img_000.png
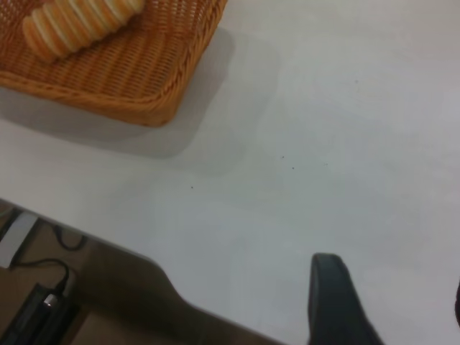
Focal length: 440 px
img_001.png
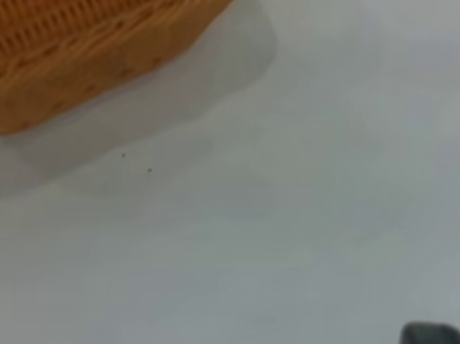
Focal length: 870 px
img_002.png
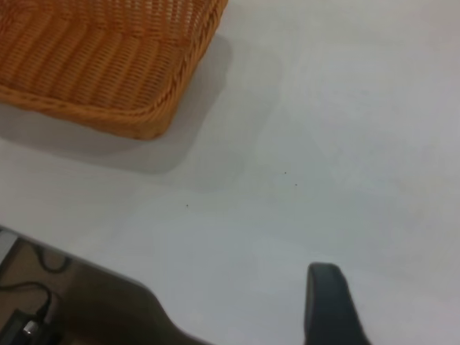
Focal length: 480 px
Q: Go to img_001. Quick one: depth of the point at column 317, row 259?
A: 16.9 inches
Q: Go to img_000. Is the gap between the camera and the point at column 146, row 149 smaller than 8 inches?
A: no
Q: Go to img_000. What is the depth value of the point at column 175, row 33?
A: 20.6 inches
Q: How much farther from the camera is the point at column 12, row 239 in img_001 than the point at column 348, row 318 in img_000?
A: 13.5 inches
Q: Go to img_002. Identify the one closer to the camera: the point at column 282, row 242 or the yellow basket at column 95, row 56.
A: the point at column 282, row 242
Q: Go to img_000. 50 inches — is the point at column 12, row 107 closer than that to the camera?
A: yes
